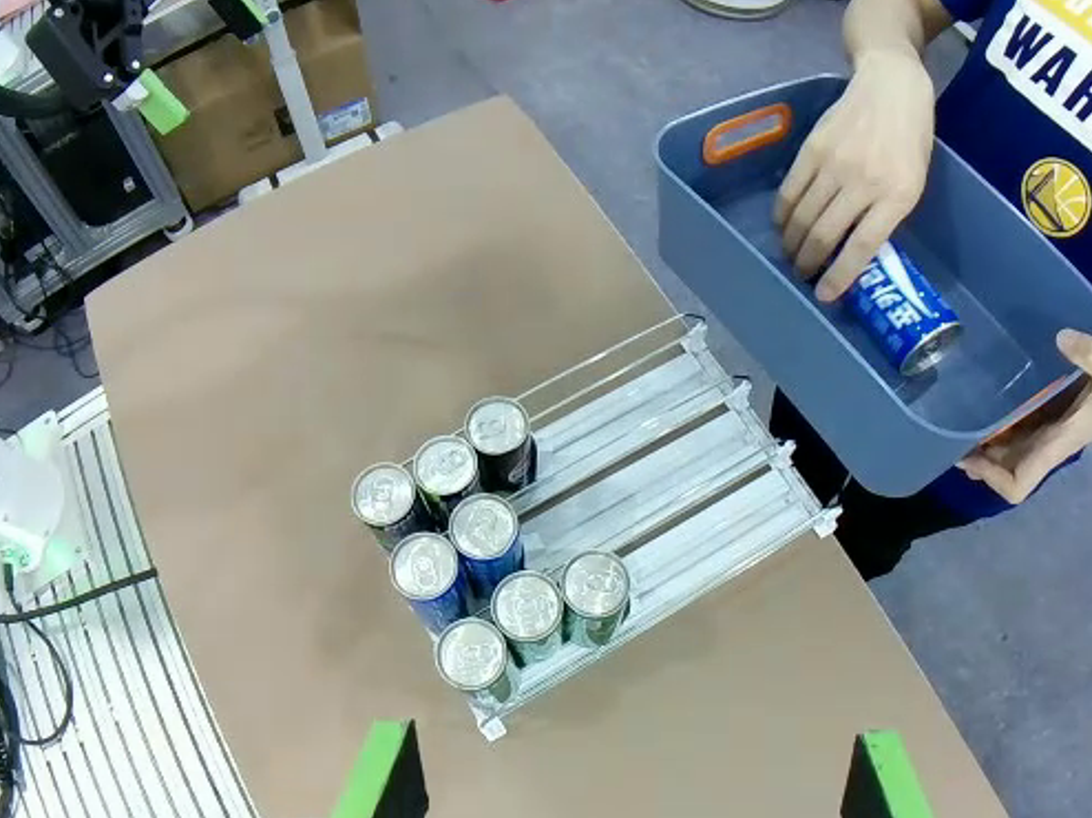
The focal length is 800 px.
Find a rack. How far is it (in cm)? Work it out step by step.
Position in the image: (664, 472)
Edges: (520, 396), (660, 621)
Size in the image = sqrt((660 - 520)^2 + (621 - 396)^2) = 265 px
True size: about 26.1 cm
Depth = focal length * true size / size in the image = 800 * 26.1 / 265 = 78.8 cm
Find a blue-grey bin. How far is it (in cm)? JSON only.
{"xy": [896, 427], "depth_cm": 45.4}
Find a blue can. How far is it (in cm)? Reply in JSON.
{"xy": [896, 303], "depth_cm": 51.5}
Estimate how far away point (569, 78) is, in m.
2.052
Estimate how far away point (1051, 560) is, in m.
1.732
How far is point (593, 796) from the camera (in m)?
0.662
